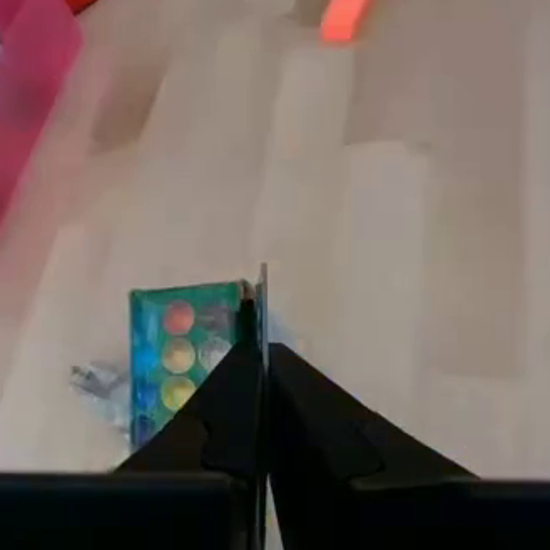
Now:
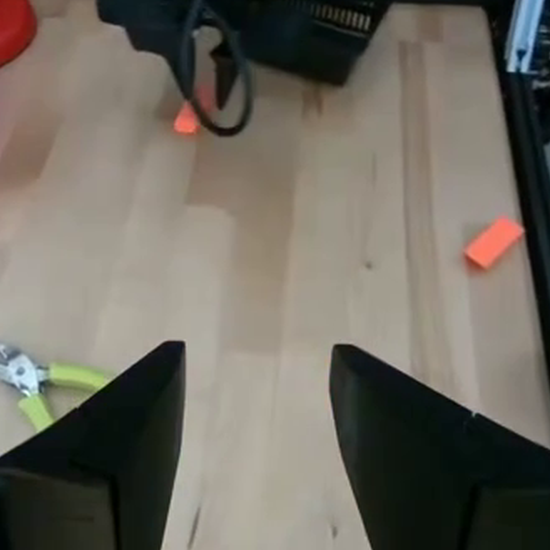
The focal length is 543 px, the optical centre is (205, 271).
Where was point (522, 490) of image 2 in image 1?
on the gripper
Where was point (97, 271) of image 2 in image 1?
[226, 254]
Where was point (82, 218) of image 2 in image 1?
[202, 180]
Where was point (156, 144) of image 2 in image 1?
[296, 61]
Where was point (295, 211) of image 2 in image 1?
[531, 129]
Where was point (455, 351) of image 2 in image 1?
out of view
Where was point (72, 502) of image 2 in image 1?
on the gripper
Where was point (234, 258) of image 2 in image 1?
[432, 217]
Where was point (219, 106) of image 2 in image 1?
out of view
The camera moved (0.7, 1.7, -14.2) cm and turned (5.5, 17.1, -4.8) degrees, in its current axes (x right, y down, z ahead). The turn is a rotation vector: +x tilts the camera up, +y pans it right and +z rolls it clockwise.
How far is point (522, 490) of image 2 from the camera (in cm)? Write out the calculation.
Same point in image 1: it moves with the camera, so can't triangulate
Depth by eye ≈ 5.4 cm
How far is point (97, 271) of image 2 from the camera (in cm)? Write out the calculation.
Same point in image 1: (226, 254)
Lens distortion: small
Corrected for the turn = (226, 254) rotated by (-5.5, -17.1, 4.8) degrees = (60, 302)
Parallax in x = 60 - 97 = -37 px
Pixels from centre = 60 - 205 = -145 px
Depth = (focal length * move right - pixels from centre * move ahead) / parallax = (543 * 0.7 - (-145) * (-14.2)) / (-37) = (380.1 - 2059) / (-37) = -1678.9 / (-37) = 45.4 cm
